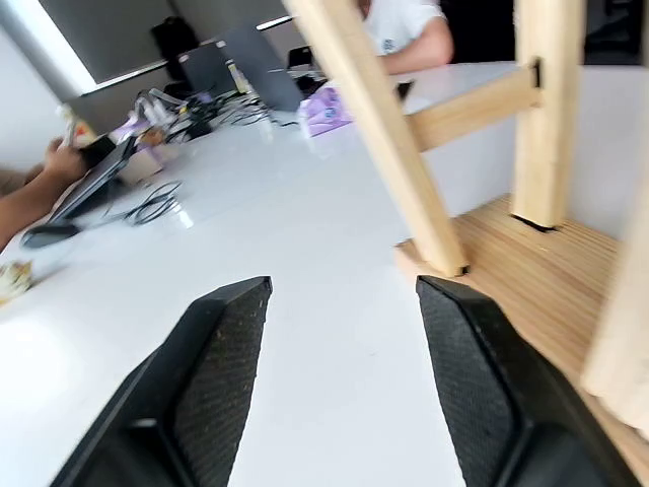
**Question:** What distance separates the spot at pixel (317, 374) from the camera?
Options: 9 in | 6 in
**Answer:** 9 in

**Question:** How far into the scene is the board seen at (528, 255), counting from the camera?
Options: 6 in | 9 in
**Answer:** 9 in

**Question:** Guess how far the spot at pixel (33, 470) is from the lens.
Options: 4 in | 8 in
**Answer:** 8 in

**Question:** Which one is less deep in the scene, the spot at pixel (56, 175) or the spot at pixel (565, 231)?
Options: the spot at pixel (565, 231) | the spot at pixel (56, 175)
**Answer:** the spot at pixel (565, 231)

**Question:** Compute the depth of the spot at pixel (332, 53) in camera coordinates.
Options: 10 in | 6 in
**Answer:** 6 in

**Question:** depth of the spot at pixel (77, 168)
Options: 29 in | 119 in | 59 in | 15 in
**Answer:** 29 in

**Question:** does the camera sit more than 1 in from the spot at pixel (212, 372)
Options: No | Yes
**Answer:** Yes

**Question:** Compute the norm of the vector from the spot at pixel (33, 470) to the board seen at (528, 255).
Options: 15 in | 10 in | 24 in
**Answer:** 15 in

